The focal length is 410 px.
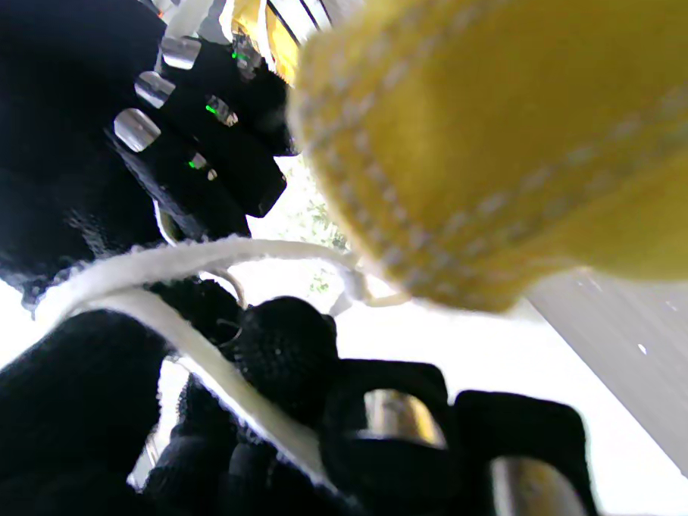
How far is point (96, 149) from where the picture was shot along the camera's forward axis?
119mm

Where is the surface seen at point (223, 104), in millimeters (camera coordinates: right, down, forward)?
(-35, -45, 120)

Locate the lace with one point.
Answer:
[210,253]

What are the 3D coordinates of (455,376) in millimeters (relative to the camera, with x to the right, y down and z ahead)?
(120, 131, 467)

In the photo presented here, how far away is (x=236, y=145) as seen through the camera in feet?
0.39

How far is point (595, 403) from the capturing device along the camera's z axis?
419 millimetres

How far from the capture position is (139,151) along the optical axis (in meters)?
0.11

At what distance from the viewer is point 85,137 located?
0.385 ft

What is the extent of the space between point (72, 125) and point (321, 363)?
105 mm

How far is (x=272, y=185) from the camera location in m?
0.13

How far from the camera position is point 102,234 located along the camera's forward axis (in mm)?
122

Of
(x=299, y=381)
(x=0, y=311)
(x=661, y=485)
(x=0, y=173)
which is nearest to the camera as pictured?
(x=299, y=381)

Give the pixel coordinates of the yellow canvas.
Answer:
(537,139)

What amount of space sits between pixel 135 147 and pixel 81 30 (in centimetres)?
4.3

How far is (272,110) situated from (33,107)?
6.9cm

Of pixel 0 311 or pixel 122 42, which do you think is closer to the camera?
pixel 122 42

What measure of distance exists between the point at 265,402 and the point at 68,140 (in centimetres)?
10.1

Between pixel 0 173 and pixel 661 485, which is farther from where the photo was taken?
pixel 661 485

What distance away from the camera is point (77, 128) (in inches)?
4.56
